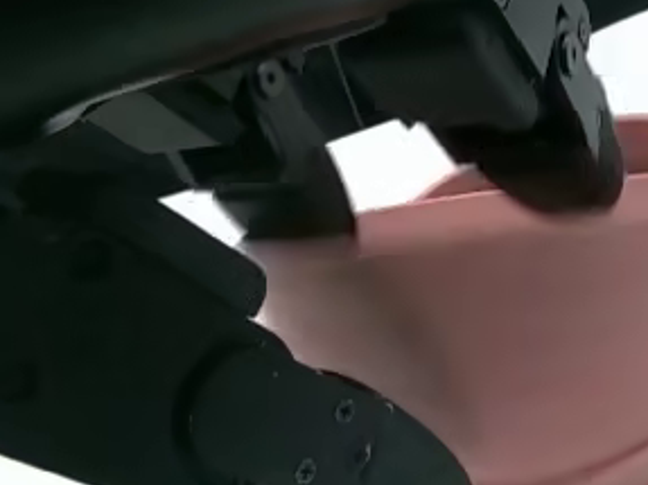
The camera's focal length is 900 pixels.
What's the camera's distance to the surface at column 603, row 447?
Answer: Roughly 166 mm.
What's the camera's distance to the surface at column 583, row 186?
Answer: Roughly 141 mm.
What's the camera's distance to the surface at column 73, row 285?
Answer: Roughly 98 mm.
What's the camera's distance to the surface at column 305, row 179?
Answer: Roughly 156 mm.
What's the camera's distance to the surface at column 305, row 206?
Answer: Roughly 158 mm.
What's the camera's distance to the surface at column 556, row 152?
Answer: Roughly 142 mm.
